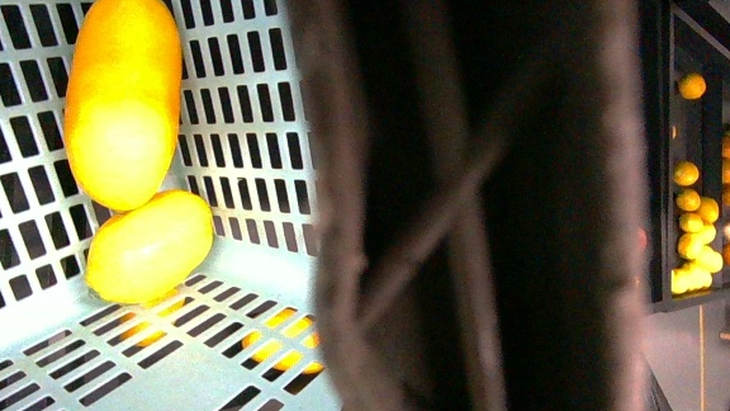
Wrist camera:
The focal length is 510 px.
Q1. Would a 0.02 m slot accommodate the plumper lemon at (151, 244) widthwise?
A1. no

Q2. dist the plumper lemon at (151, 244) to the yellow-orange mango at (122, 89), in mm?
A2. 87 mm

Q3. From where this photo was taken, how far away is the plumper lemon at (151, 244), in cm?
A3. 28.8 cm

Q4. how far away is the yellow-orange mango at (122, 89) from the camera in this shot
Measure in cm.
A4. 25.1 cm

